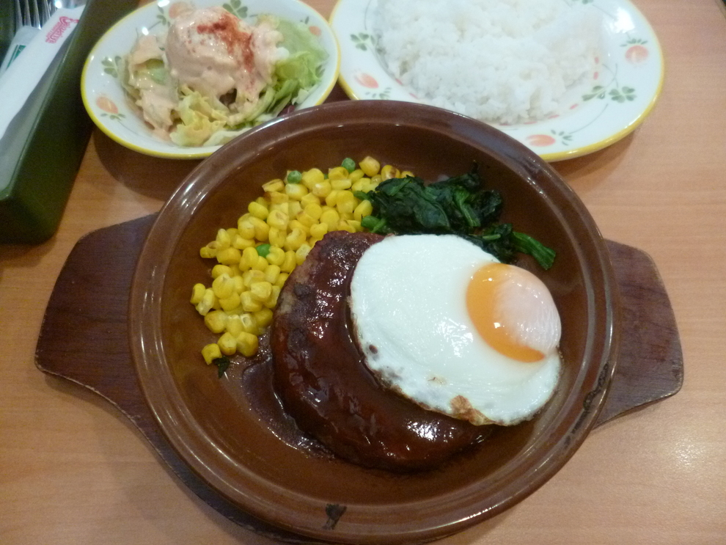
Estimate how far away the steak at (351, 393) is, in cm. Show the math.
Edge pixels: (317, 241), (441, 463)
True size ~ 12.4 cm
Size in pixels = sqrt((441 - 317)**2 + (463 - 241)**2) = 254 px
Focal length ~ 500 px
Depth = focal length * true size / size in pixels = 500 * 12.4 / 254 = 24.4 cm
